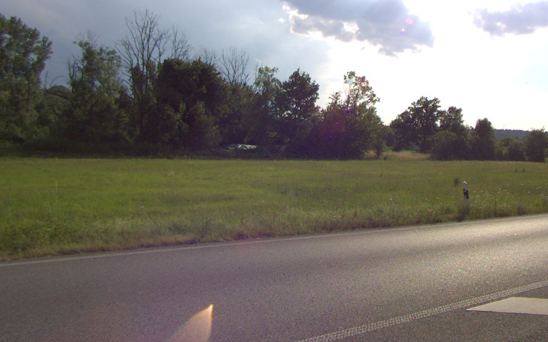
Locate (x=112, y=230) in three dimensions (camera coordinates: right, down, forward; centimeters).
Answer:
(-293, 104, 730)

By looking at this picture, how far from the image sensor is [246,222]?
8060 mm

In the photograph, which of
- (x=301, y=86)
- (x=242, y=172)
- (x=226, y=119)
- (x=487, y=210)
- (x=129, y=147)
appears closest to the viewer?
(x=487, y=210)

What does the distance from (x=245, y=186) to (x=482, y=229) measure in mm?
10405

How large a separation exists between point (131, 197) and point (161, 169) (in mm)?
12882

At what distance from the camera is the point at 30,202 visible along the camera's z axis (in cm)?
1160

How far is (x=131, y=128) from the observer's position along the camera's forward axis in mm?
55813

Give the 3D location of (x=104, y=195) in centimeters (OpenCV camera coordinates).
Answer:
(-548, 77, 1303)

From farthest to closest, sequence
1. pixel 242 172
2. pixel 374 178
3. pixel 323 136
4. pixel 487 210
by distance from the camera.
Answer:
pixel 323 136
pixel 242 172
pixel 374 178
pixel 487 210

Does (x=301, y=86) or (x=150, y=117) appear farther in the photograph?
(x=301, y=86)

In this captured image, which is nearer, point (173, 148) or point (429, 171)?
point (429, 171)

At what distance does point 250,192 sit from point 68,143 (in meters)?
29.6

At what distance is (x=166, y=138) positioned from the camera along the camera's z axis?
44674 millimetres

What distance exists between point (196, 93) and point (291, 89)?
1447cm

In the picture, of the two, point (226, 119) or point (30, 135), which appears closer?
point (30, 135)

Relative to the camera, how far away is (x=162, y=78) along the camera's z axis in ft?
163

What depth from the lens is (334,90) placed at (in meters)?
61.5

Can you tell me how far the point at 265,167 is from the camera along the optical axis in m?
29.1

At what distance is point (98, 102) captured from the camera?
43.2 metres

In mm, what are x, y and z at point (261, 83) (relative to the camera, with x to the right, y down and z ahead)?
(-1835, -12480, 56627)

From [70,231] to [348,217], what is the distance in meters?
5.42

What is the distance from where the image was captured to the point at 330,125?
5522 cm

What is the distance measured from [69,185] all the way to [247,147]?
34482 millimetres
